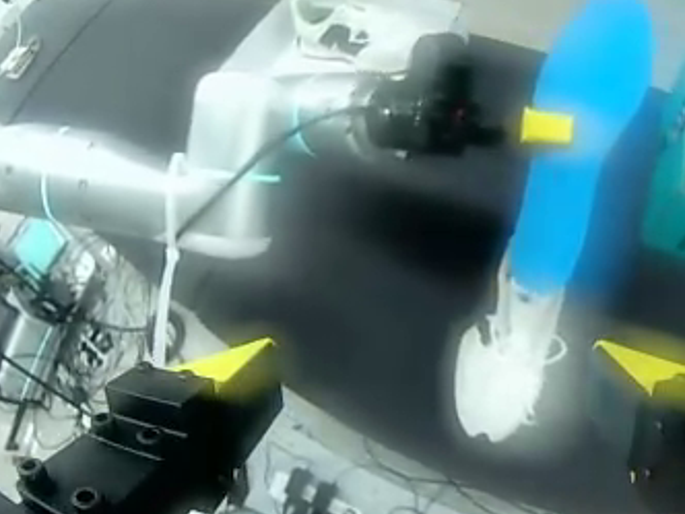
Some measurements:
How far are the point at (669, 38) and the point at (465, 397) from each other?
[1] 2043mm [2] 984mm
[1] 2043mm
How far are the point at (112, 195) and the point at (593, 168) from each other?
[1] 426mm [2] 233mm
[1] 426mm
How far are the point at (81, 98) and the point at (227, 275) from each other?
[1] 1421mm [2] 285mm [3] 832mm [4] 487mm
[3] 832mm
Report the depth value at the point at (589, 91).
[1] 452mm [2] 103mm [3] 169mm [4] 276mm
[4] 276mm
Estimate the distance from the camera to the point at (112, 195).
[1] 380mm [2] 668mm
[1] 380mm
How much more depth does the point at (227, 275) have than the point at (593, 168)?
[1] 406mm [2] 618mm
[1] 406mm
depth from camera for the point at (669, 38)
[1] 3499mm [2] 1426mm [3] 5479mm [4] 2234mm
[2] 1426mm
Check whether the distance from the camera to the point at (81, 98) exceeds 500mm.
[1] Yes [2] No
[1] Yes
